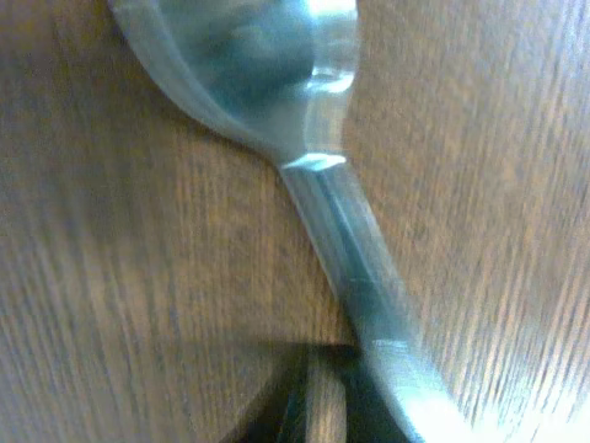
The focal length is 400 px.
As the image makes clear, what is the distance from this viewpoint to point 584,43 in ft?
0.21

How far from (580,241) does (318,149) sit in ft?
0.19

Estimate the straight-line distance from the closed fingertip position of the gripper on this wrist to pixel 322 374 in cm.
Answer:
0.3

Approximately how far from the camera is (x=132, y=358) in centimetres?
10.0

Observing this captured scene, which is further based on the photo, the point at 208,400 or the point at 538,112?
the point at 208,400

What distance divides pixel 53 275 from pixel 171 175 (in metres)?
0.04

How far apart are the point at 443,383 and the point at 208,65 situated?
87 millimetres

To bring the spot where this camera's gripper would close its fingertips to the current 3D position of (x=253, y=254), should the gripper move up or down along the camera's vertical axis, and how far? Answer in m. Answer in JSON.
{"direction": "up", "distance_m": 0.028}

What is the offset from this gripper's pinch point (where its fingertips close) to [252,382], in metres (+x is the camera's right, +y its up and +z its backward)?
(-0.017, -0.005, -0.005)

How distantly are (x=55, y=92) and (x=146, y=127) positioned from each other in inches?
0.69

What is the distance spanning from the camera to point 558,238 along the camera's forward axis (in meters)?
0.08

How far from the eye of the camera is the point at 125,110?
0.251ft

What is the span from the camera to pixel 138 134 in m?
0.08

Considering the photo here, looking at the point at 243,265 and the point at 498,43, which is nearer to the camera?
the point at 498,43

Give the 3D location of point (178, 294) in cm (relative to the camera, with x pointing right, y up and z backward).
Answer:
(-2.6, -1.6, -9.2)

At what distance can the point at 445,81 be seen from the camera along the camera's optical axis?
0.07m

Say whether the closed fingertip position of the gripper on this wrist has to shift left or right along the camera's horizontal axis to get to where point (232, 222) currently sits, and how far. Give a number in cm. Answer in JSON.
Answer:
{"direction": "left", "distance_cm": 1.9}

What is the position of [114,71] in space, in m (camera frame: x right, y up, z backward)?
(-0.032, 0.027, -0.074)

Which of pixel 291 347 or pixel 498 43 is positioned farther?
pixel 291 347

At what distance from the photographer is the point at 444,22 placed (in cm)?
6.5

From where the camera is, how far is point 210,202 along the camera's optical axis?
0.269ft

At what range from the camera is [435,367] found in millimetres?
93

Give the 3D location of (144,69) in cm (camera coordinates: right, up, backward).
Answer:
(-2.7, 2.7, -7.3)

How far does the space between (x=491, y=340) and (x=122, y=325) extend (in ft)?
0.28
